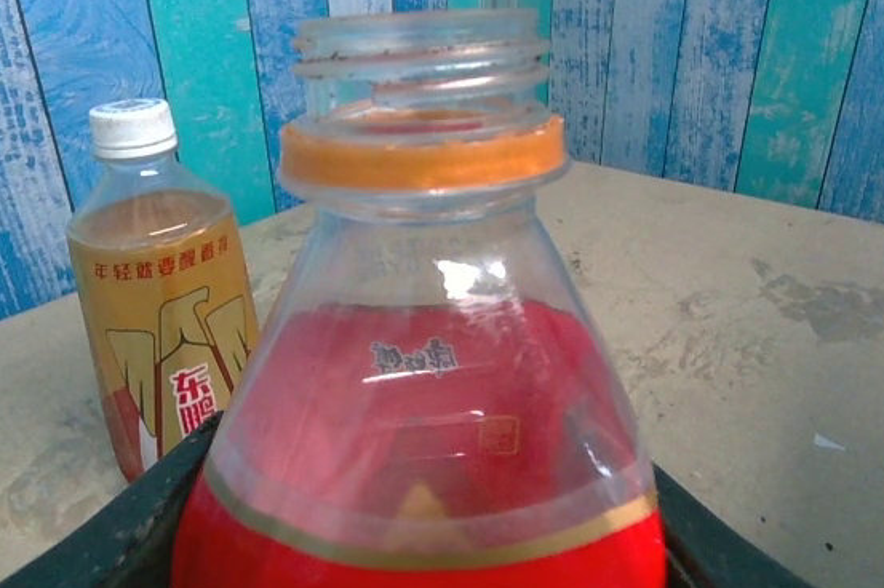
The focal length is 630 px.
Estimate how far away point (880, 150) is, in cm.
59.2
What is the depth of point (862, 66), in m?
0.579
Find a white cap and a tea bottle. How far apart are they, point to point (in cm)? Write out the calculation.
White cap: at (128, 128), depth ≈ 22.8 cm
Tea bottle: at (157, 256), depth ≈ 23.2 cm
Difference across the image ≈ 4.8 cm
Depth difference = 23.2 - 22.8 = 0.4 cm
Total distance = sqrt(difference across the image^2 + depth difference^2) = sqrt(4.8^2 + 0.4^2) = 4.8 cm
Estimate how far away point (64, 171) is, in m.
0.475
